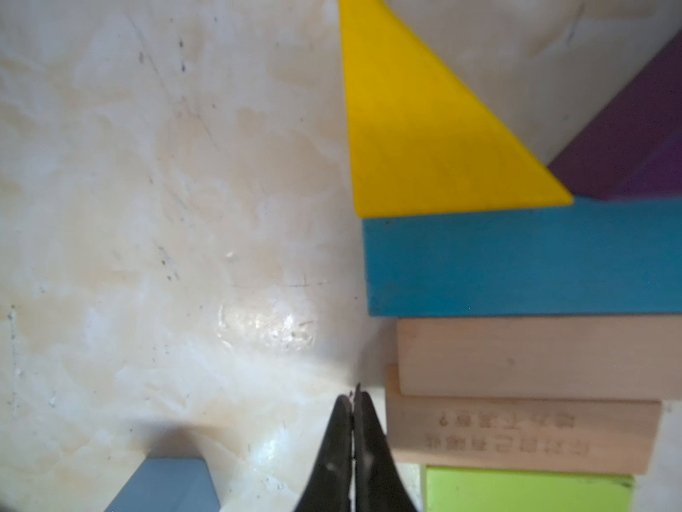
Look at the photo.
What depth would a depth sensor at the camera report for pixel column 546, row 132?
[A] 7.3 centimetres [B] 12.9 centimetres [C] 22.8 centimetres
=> A
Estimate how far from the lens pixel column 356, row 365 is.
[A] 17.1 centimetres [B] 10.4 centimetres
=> B
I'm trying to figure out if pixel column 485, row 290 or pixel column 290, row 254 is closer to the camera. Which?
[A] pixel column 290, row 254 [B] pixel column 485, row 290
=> B
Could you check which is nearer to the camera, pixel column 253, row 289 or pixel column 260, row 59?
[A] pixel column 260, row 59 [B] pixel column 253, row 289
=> A
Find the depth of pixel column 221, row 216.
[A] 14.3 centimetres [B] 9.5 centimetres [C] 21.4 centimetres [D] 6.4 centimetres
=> B
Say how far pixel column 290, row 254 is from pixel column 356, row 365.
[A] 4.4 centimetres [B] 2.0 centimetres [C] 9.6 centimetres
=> A
